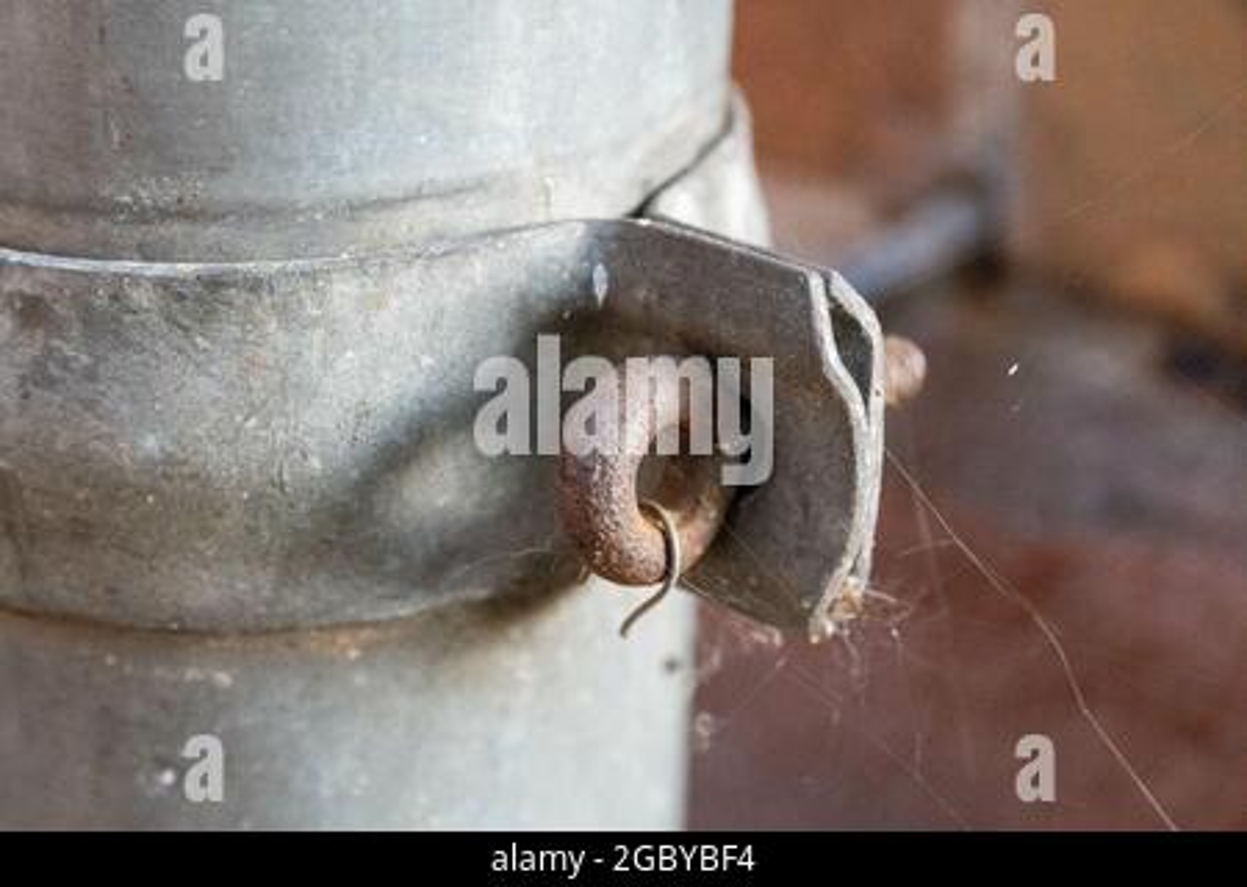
Prompt: In the real world, how wide is the rusted link at <619, 478>? I need it in cm.
Response: 1.4 cm wide.

Prompt: So how far away from us is the rusted link at <619, 478> in this picture? I need it in cm.
Response: It's roughly 27.2 cm from the lens.

